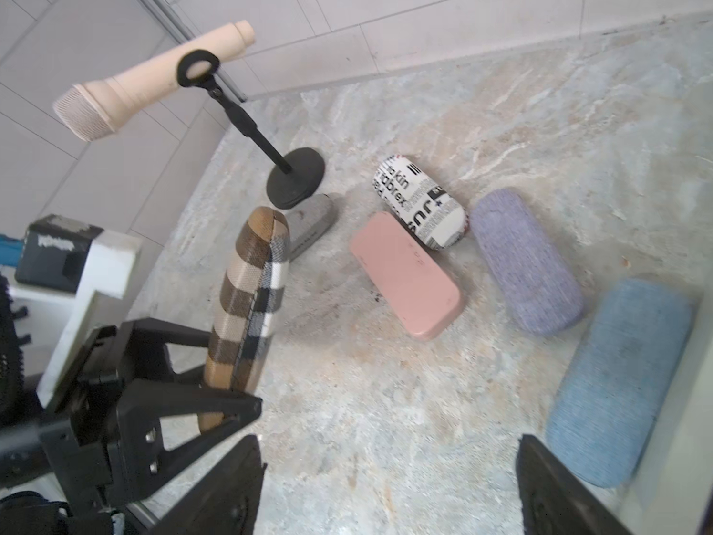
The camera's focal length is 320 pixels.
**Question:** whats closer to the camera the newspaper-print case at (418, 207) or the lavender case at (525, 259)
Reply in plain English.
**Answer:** The nearer to the camera, of the newspaper-print case at (418, 207) and the lavender case at (525, 259), is the lavender case.

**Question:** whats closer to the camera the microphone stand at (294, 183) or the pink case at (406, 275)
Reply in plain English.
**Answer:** The nearer to the camera, of the microphone stand at (294, 183) and the pink case at (406, 275), is the pink case.

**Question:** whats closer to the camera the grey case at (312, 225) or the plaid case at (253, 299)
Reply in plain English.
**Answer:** The nearer to the camera, of the grey case at (312, 225) and the plaid case at (253, 299), is the plaid case.

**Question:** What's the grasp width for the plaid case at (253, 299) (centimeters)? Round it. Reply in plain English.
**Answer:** The plaid case at (253, 299) is approximately 4 cm in width.

